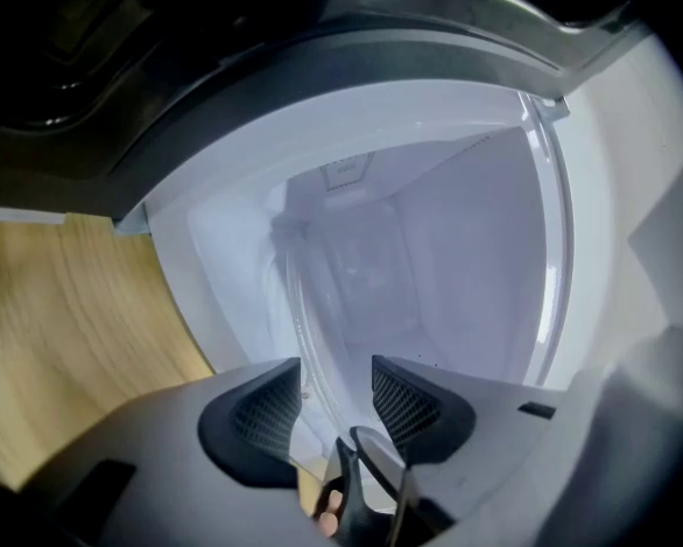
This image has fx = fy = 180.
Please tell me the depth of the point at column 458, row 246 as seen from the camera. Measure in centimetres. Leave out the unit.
18.7
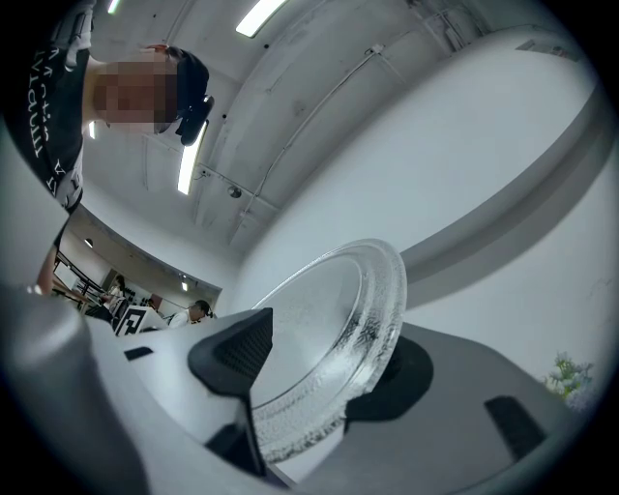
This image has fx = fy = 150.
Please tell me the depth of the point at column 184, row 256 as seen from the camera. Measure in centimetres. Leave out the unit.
223.6
